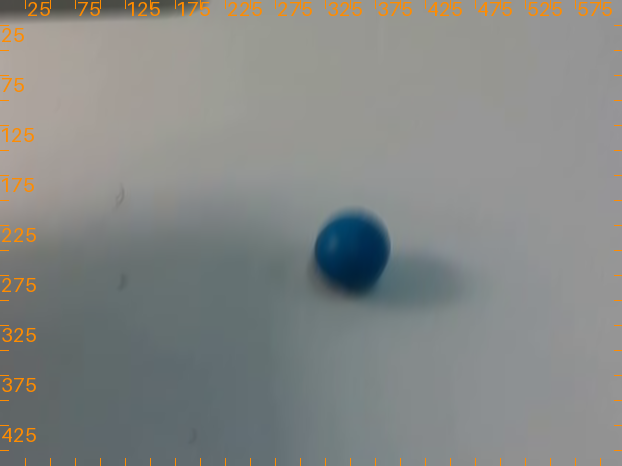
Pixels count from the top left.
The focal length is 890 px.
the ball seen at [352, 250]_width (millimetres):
44
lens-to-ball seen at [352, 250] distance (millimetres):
495
